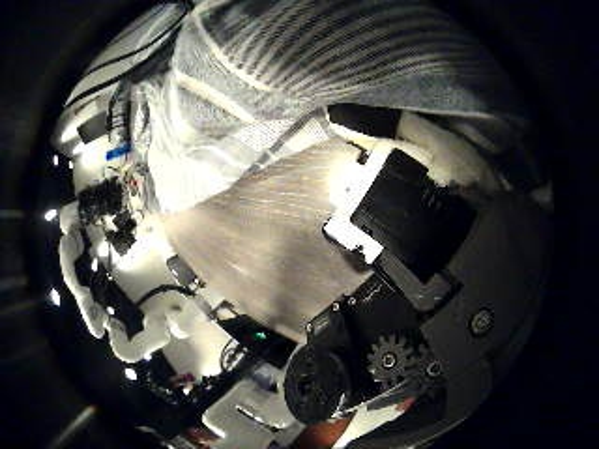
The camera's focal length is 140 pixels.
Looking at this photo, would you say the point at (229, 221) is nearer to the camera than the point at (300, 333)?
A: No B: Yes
B
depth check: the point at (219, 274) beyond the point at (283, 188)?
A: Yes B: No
A
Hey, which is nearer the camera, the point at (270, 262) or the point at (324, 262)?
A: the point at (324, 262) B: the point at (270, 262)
A
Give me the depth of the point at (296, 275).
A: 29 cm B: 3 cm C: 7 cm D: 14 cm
D
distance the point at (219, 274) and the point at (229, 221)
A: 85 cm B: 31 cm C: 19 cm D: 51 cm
C
